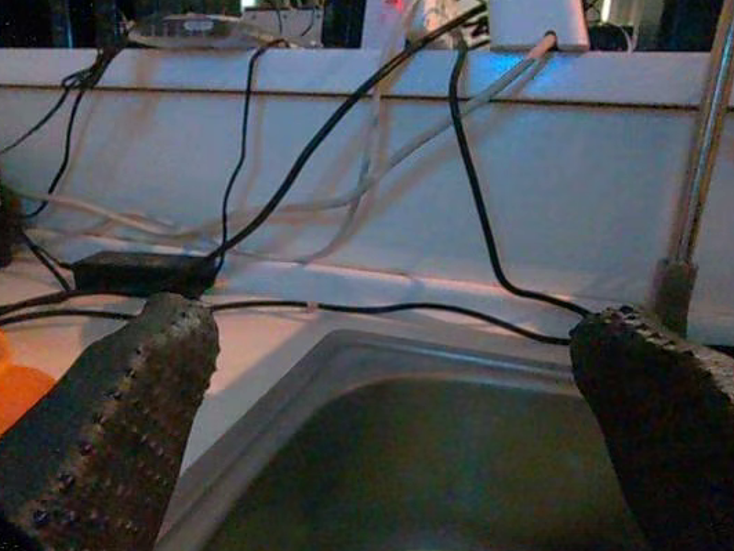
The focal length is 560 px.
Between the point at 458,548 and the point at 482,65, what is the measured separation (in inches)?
14.85

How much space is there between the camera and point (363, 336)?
18.66 inches

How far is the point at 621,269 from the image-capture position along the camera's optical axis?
45.5 cm

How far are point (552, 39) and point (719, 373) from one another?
14.83 inches

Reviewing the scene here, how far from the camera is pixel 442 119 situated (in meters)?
0.46

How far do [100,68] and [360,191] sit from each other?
237 millimetres

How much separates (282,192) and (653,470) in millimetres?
386

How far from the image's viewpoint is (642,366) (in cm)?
8.4

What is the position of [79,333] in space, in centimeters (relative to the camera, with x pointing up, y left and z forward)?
(-4.9, 24.1, 45.8)

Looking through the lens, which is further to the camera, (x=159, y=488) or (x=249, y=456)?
(x=249, y=456)

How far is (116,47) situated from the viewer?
0.45 m

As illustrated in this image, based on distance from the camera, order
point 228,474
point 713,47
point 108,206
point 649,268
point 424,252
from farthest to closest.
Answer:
point 108,206 > point 424,252 > point 649,268 > point 713,47 > point 228,474

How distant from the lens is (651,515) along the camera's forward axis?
0.261 ft

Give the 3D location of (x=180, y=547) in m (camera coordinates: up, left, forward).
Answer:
(-0.120, 0.083, 0.243)

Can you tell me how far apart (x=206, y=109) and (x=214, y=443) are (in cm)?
33.5

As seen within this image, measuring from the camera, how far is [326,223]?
1.726 ft

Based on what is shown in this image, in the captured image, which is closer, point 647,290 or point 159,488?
point 159,488

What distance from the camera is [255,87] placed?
19.61 inches

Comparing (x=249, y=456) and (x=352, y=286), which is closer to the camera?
(x=249, y=456)

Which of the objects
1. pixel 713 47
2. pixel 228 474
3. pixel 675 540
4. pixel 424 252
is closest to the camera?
pixel 675 540

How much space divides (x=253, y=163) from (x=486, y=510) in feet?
1.19

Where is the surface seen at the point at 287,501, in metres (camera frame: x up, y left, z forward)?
(-0.135, 0.047, 0.329)

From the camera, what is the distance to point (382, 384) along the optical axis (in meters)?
0.41
